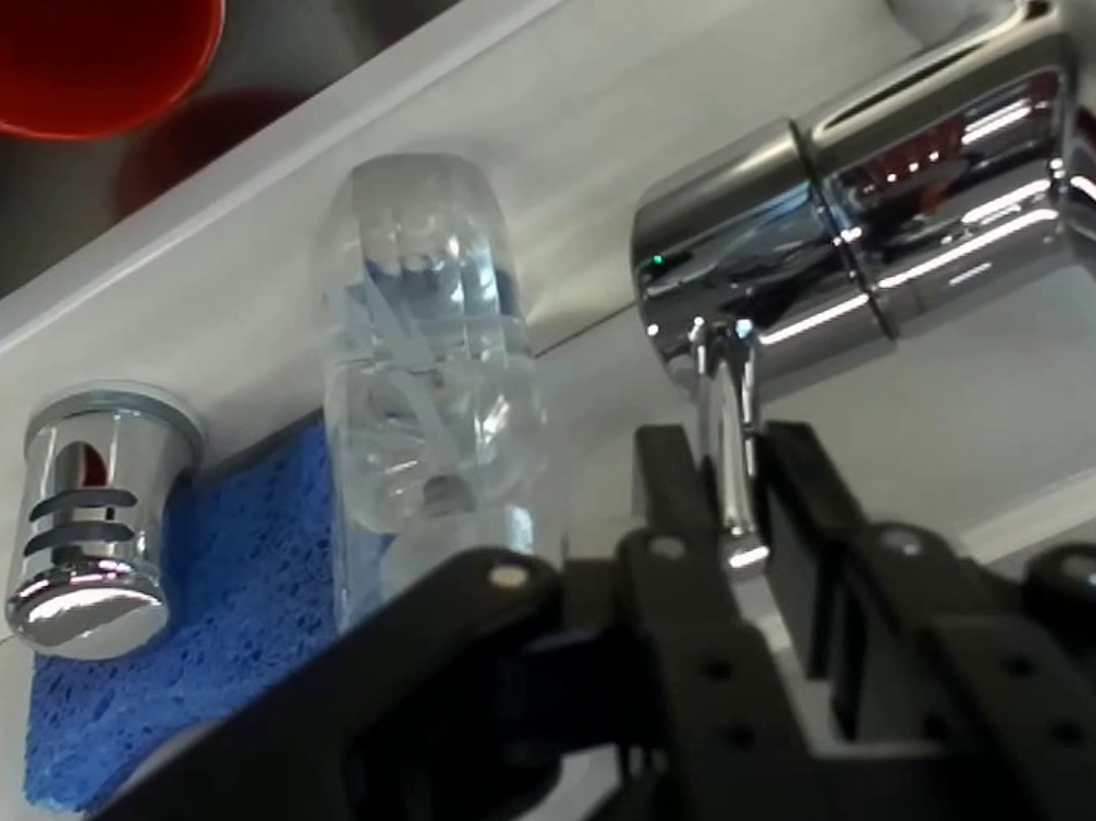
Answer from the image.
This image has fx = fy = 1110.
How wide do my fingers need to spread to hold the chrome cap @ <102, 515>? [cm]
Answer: ~3.5 cm
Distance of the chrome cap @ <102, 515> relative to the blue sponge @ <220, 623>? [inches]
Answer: ~1.5 in
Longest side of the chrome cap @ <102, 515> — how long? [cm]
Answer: ~6.9 cm
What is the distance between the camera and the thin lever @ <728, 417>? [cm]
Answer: ~17.2 cm
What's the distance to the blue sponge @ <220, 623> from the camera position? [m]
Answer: ~0.271 m
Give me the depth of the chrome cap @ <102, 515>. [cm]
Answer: ~26.5 cm
